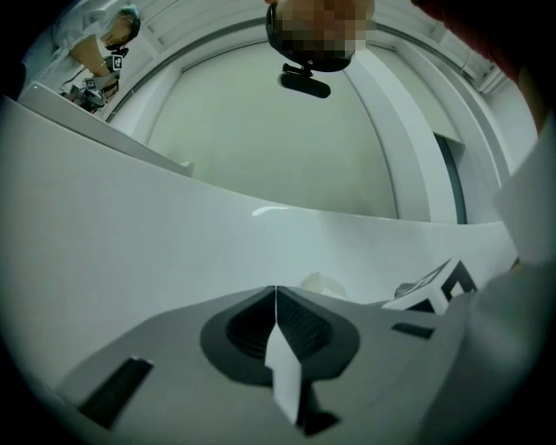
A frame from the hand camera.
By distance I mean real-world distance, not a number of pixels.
The estimated distance from the point at (393,168) to the point at (327,103) is 462 millimeters.
As the crow flies, the point at (342,168) to the point at (221,142) is 572 millimeters.
The point at (305,179) sits 506 millimeters from the camera.
Measured in 3D, the distance from the point at (274,175) to the point at (305,179) is 124 millimeters.
The z-distance from the camera to the point at (327,103) is 521 millimeters.
